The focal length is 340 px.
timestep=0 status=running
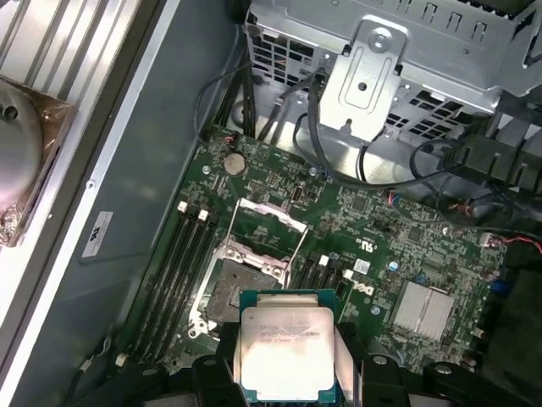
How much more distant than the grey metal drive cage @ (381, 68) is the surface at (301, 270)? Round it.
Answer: About 7 cm.
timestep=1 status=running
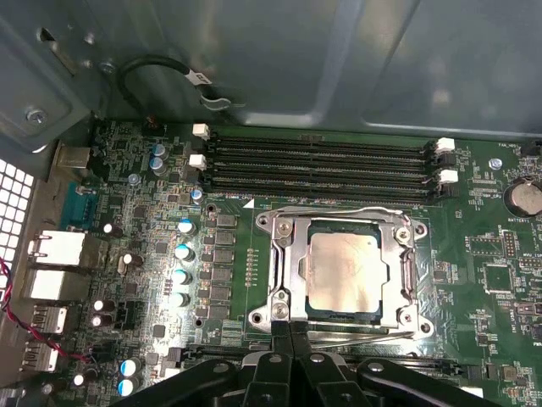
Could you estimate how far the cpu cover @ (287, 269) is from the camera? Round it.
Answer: About 19 cm.
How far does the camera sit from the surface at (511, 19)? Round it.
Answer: About 13 cm.
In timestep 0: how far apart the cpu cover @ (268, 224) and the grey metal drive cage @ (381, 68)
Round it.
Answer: About 16 cm.
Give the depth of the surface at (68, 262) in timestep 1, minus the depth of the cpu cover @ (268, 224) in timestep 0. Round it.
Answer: -15 cm.
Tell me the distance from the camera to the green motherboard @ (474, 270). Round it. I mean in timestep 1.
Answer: About 20 cm.
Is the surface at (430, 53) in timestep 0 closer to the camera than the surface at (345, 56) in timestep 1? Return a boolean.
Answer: False
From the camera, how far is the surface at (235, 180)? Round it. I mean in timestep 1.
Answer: About 21 cm.
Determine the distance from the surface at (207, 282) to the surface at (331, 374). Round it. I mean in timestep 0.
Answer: About 18 cm.
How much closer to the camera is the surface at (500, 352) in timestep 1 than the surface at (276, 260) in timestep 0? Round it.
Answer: 12 cm.
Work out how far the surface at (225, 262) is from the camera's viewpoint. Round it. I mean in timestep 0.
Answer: About 31 cm.
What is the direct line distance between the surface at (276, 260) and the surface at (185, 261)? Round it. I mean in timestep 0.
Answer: About 9 cm.
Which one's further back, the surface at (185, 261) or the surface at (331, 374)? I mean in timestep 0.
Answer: The surface at (185, 261).
